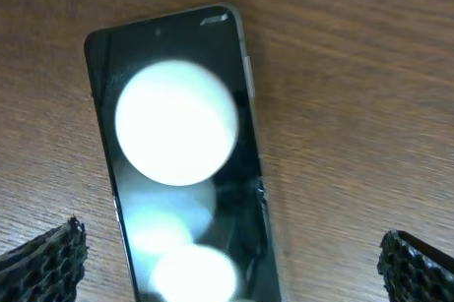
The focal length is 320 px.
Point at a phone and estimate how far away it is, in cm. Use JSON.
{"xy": [167, 62], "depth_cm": 14.2}
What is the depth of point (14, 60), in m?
0.158
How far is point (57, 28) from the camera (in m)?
0.154
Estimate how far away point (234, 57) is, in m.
0.139
